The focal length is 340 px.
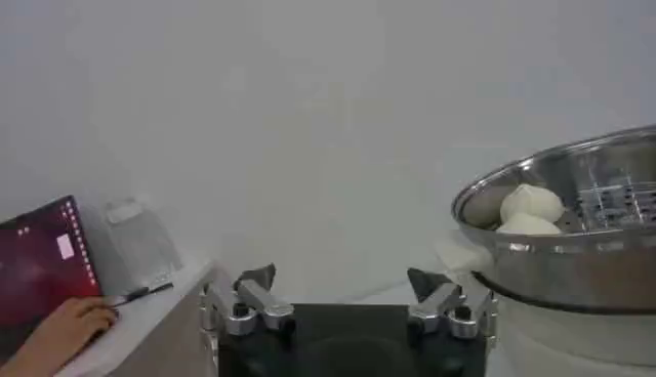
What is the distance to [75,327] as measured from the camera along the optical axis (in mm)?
551

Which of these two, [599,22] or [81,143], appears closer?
[599,22]

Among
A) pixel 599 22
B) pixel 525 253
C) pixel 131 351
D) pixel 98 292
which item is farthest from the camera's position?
pixel 98 292

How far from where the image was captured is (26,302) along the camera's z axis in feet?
2.60

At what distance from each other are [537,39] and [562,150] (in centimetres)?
26.8

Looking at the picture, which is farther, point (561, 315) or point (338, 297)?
point (338, 297)

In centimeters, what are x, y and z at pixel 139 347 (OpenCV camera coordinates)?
(-27.9, 23.8, 50.3)

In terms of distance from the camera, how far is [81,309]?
1.880 feet

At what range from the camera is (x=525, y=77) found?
642 millimetres

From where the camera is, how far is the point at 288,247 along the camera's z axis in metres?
0.78

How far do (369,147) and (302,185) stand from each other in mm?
167

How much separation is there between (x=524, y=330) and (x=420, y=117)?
0.44 m

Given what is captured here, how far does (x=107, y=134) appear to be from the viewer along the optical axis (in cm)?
75.8

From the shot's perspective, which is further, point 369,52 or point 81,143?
point 81,143

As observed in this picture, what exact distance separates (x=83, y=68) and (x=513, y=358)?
944 millimetres

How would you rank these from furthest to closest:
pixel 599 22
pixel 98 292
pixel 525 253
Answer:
1. pixel 98 292
2. pixel 599 22
3. pixel 525 253

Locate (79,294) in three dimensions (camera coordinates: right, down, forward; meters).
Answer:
(-0.563, 0.241, 0.767)

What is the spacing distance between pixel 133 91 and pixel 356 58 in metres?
0.48

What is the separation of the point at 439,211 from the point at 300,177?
0.31 metres

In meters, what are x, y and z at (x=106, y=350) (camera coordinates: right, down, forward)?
(-0.332, 0.245, 0.507)

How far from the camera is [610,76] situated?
62.4cm

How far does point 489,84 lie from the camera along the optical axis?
25.71 inches

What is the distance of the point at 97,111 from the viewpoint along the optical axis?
0.75 meters
